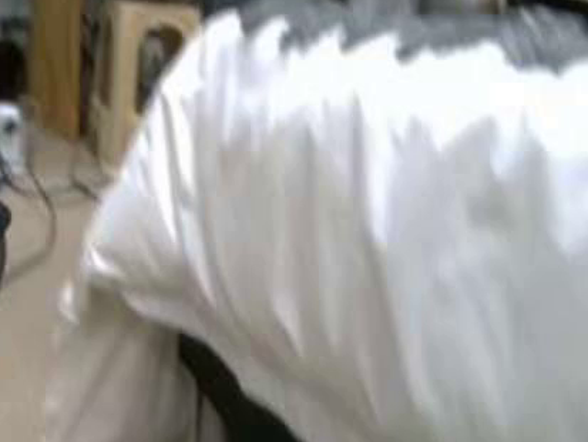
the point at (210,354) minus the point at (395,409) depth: 37.7 centimetres
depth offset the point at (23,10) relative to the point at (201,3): 47.0 centimetres
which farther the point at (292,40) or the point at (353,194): the point at (292,40)
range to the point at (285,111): 54.4 centimetres
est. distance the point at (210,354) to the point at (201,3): 169.2 centimetres
